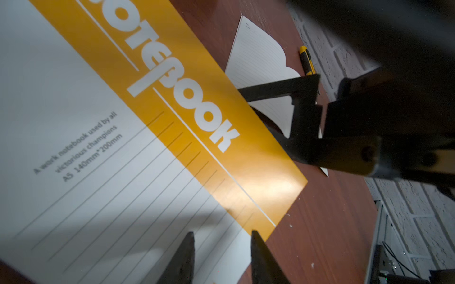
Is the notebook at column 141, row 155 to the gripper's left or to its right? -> left
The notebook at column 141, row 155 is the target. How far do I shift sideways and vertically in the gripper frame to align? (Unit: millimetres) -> left 52 mm, up 38 mm
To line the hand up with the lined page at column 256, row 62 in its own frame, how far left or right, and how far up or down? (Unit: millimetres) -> right 56 mm, up 85 mm
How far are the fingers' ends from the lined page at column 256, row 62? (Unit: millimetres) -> 260 mm
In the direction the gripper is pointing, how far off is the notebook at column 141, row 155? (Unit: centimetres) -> 2.5 cm
